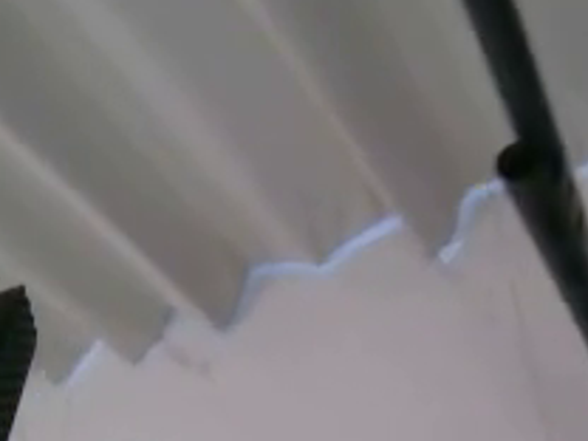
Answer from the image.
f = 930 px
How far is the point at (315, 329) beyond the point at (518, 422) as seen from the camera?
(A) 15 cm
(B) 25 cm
(B) 25 cm

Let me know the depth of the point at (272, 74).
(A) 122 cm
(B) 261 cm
(A) 122 cm

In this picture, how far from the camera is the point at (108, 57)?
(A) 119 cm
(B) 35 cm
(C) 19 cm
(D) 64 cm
(A) 119 cm

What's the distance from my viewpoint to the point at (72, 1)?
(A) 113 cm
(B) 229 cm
(A) 113 cm

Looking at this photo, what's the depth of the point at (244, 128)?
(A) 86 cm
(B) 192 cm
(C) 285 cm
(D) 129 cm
(D) 129 cm

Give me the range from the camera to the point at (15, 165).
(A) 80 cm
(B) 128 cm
(B) 128 cm

